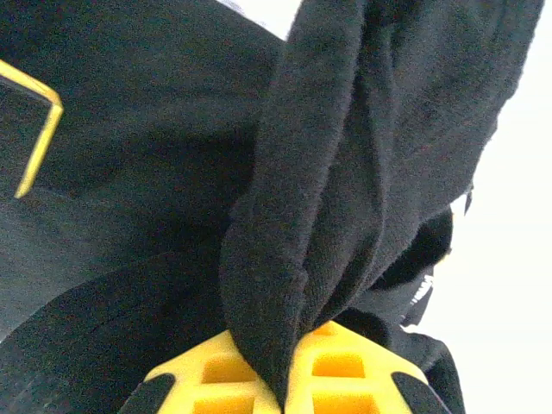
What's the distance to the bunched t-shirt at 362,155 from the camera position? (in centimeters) Depth: 8.3 cm.
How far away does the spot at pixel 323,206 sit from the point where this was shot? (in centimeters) Approximately 7.9 cm.
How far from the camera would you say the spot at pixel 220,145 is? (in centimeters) About 17.4 cm from the camera.
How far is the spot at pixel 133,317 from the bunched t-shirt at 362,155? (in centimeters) Best guess: 10.2 cm.
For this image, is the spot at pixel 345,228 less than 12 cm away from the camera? yes
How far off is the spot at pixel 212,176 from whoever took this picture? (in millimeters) Looks like 177 mm.
